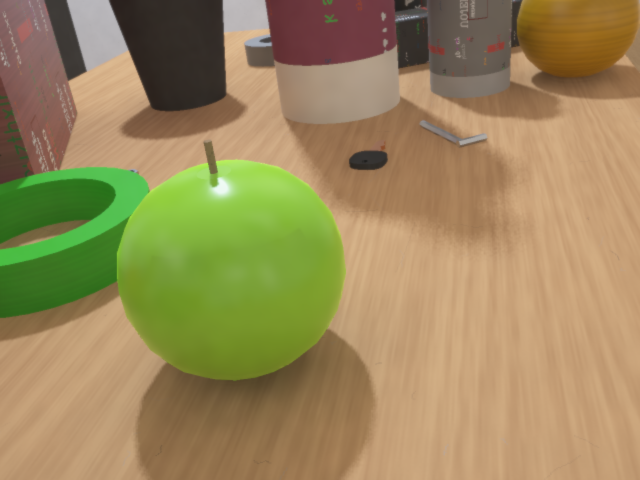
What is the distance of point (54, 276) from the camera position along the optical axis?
0.888 feet

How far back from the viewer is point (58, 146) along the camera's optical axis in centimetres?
44.2

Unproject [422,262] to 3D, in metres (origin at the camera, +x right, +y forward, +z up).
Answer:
(0.043, 0.273, -0.009)

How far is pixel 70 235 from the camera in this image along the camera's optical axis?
0.918 feet

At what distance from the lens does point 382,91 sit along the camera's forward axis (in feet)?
1.478

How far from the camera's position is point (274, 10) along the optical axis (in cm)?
43.3

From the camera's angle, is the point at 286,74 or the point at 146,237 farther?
the point at 286,74

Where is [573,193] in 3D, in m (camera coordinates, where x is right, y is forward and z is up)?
(0.121, 0.313, 0.022)

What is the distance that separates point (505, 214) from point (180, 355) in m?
0.173

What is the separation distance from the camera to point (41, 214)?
349 mm

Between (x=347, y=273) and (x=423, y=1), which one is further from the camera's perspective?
(x=423, y=1)

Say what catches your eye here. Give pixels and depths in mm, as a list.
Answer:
- hex key (453, 137): 387 mm

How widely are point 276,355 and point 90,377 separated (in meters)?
0.077

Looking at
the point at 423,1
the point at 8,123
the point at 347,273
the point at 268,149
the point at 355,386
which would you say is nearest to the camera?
the point at 355,386

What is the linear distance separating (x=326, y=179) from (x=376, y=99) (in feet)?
0.366

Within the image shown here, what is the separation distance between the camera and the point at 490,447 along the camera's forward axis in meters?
0.182

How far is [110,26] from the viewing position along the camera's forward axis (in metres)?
2.977

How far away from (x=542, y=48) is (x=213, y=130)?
0.774 feet
